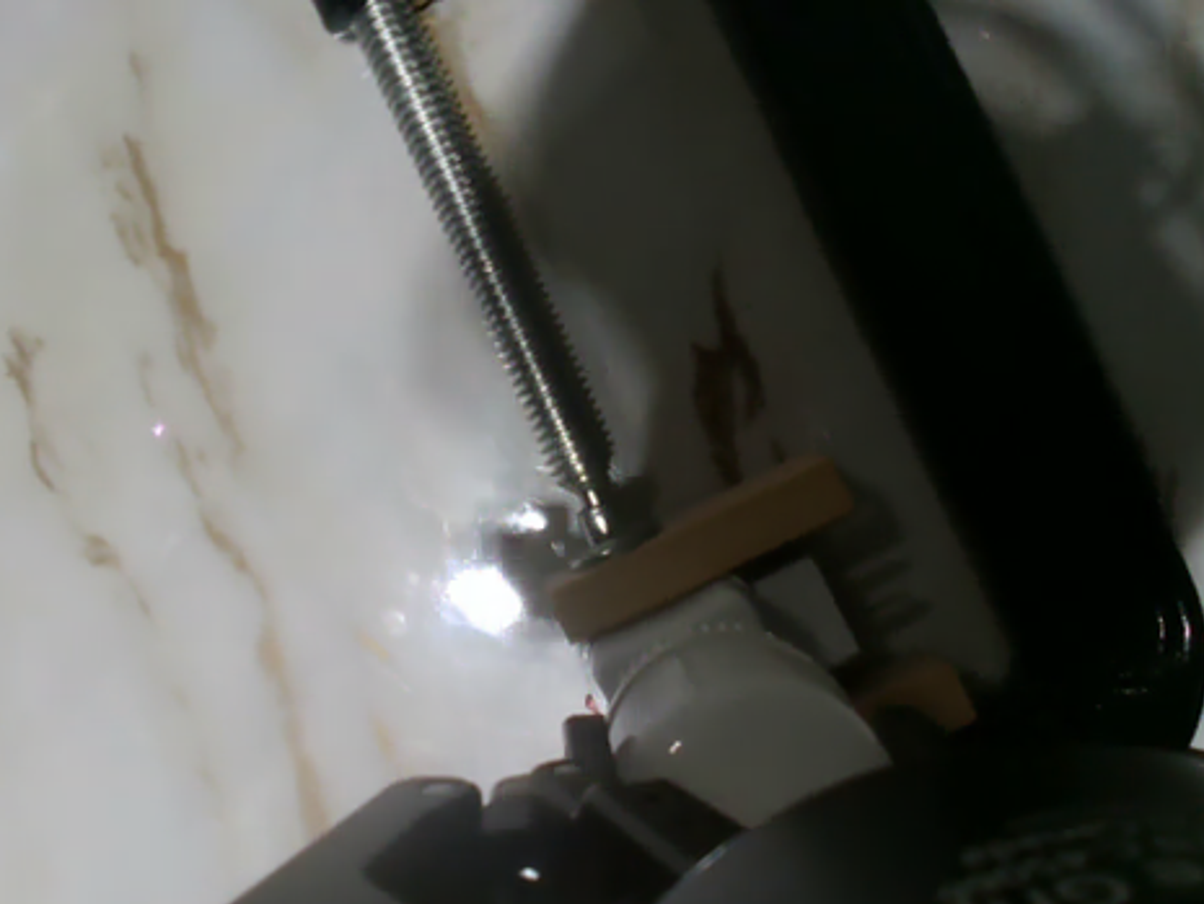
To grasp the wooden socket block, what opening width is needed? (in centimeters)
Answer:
1.6
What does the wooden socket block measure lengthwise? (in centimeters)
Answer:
6.9
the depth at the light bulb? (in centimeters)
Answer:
19.3
